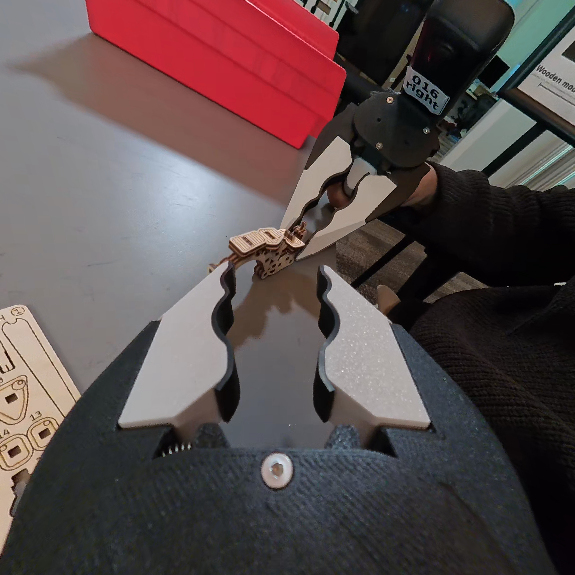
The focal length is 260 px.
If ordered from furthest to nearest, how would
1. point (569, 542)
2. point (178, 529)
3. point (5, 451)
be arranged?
point (569, 542) → point (5, 451) → point (178, 529)

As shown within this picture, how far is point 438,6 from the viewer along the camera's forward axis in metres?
0.148

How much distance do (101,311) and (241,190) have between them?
0.567ft

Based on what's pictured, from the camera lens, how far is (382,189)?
22.3 cm

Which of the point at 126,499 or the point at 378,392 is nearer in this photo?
the point at 126,499

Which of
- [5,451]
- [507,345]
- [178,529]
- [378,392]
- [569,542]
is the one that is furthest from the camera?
[507,345]

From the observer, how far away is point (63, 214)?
0.543ft

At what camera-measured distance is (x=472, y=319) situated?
263 millimetres

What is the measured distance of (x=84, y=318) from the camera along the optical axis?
5.48 inches

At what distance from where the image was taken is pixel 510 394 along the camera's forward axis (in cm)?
18.1

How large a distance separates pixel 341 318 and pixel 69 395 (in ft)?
0.419

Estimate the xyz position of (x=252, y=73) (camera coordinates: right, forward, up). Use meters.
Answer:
(-0.041, 0.303, 0.244)

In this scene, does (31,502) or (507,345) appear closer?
(31,502)

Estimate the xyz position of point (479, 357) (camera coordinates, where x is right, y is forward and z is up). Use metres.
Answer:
(0.151, 0.211, -0.056)

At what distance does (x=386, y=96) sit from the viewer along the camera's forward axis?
0.227 metres

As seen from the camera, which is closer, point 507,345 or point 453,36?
point 453,36

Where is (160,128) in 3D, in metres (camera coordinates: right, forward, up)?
(-0.125, 0.257, 0.155)

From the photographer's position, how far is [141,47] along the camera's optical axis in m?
0.296

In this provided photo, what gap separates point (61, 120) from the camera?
205 mm

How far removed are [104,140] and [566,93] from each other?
804mm

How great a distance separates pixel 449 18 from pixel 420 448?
0.686ft

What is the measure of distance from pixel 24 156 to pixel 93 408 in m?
0.208

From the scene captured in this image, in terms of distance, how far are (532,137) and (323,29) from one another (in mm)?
525
